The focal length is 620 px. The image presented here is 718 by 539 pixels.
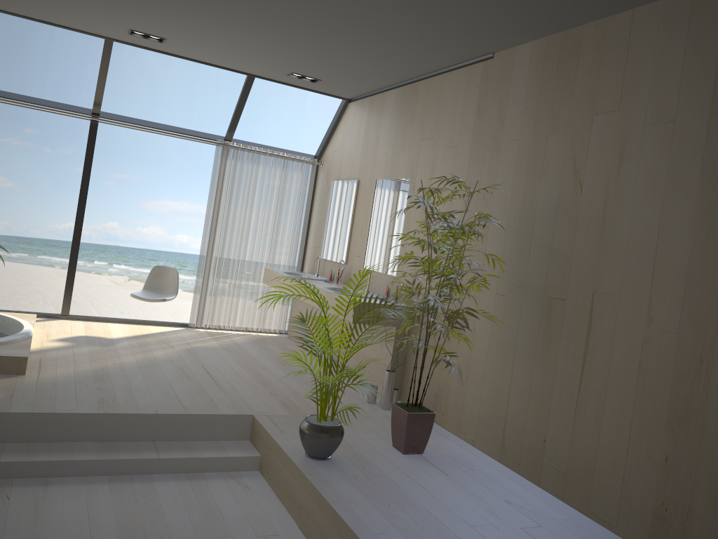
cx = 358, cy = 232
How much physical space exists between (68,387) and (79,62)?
532 inches

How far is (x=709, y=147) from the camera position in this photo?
293 centimetres

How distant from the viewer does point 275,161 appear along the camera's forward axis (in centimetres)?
710

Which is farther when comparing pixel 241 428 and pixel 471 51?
pixel 471 51

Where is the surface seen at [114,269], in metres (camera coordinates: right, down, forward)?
(-6.34, 0.96, 16.11)

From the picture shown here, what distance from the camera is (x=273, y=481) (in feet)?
11.9

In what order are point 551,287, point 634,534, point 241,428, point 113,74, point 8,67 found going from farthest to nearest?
point 113,74, point 8,67, point 241,428, point 551,287, point 634,534

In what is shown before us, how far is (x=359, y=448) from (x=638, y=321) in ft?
5.82

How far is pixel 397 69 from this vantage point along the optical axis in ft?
17.6

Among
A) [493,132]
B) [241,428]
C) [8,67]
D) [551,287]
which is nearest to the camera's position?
[551,287]

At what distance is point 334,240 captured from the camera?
665 centimetres

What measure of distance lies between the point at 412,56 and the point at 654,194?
2.40m

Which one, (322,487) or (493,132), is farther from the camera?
(493,132)

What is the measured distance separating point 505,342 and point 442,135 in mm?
1832

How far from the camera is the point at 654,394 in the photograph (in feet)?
9.87

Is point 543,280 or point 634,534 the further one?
point 543,280

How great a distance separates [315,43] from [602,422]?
344cm

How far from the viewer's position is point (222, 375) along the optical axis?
5024 mm

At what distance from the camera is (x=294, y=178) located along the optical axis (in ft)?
23.7

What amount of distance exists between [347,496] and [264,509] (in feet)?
1.91

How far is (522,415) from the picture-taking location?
3793mm

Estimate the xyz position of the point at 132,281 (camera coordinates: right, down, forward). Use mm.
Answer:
(-5953, 1281, 16290)

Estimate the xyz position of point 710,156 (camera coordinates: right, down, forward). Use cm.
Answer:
(165, -35, 292)
